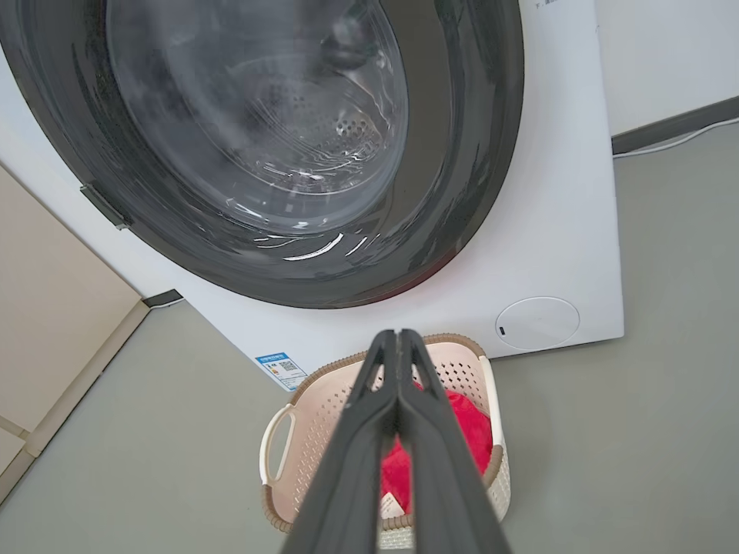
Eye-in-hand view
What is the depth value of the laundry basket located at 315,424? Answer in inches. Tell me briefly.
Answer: Roughly 22.1 inches.
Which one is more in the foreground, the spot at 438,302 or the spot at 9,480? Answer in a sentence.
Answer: Pretty sure it's the spot at 438,302.
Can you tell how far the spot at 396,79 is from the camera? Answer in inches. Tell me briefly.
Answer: Around 14.5 inches.
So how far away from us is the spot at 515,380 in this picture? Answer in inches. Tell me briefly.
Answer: 22.5 inches.
